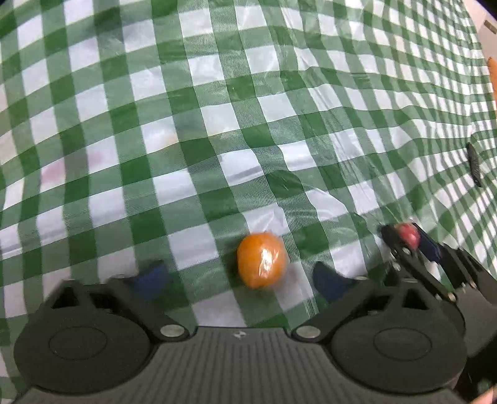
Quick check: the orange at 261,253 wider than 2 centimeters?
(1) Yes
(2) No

1

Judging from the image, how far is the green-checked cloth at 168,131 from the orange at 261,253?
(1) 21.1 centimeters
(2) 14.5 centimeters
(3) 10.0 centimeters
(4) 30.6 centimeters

2

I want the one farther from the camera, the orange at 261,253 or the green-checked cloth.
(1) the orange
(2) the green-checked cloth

2

